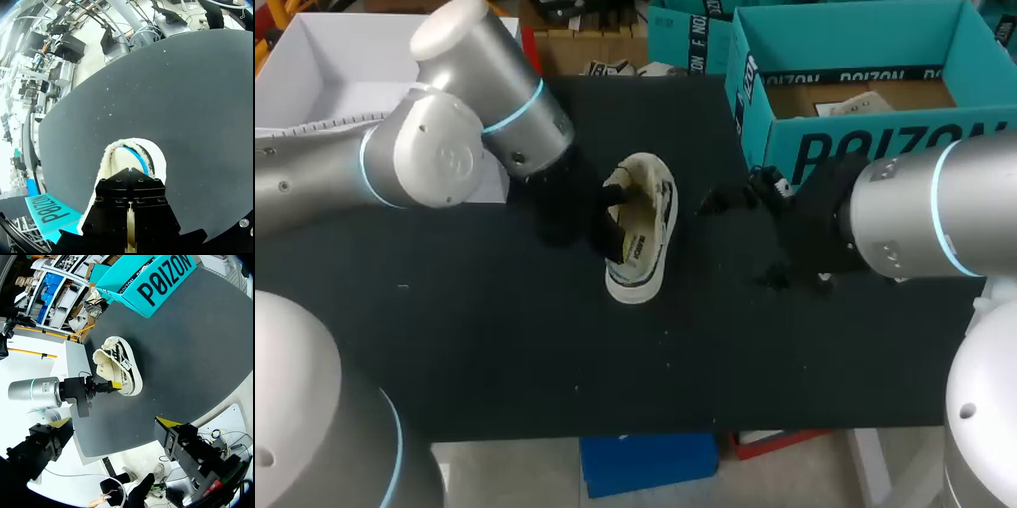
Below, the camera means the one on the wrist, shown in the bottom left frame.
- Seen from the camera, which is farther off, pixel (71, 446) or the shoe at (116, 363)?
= pixel (71, 446)
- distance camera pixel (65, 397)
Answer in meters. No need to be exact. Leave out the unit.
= 0.27
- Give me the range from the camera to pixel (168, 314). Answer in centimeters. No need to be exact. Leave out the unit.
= 32
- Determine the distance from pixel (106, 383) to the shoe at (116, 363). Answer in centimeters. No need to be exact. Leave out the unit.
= 7
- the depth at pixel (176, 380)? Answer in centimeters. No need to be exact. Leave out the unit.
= 30
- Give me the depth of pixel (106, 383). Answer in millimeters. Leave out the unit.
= 335
